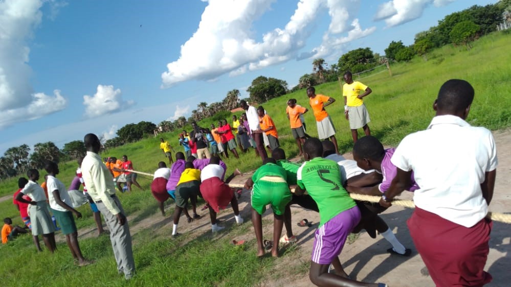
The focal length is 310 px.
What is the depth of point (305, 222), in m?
4.695
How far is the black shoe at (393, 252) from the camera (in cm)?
318.8
